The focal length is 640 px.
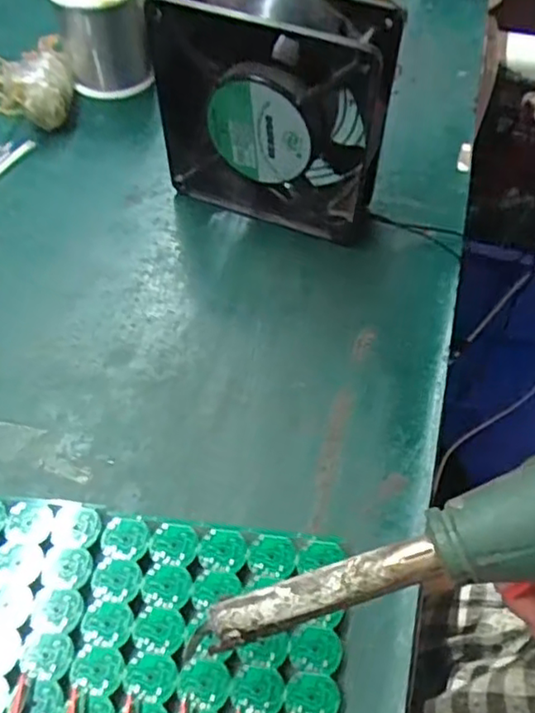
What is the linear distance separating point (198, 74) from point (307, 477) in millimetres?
217

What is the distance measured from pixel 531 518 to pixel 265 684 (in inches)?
5.00

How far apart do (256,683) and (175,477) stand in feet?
0.332

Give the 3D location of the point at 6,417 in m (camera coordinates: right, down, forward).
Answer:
(-0.132, 0.031, 0.323)

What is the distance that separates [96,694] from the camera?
245 mm

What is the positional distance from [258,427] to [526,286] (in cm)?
64.2

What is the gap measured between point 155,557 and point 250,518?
47 mm

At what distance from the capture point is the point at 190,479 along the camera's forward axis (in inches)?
12.03

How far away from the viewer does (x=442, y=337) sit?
355mm

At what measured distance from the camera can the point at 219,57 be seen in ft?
1.135

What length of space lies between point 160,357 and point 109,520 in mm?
96

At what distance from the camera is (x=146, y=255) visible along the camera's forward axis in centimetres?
38.7

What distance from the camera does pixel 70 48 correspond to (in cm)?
45.7

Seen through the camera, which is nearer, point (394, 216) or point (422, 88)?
point (394, 216)

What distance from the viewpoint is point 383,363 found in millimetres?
349

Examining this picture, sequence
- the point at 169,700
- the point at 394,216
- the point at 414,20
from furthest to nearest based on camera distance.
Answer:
the point at 414,20
the point at 394,216
the point at 169,700

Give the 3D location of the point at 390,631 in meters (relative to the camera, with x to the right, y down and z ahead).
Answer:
(0.053, 0.119, 0.270)

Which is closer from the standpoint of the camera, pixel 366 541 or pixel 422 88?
pixel 366 541

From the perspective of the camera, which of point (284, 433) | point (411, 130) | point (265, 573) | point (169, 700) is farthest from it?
point (411, 130)

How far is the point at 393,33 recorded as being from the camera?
32.4 centimetres

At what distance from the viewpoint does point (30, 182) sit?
420 millimetres

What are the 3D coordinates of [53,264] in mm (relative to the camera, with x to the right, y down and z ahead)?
(-124, -53, 377)

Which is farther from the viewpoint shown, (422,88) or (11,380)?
(422,88)
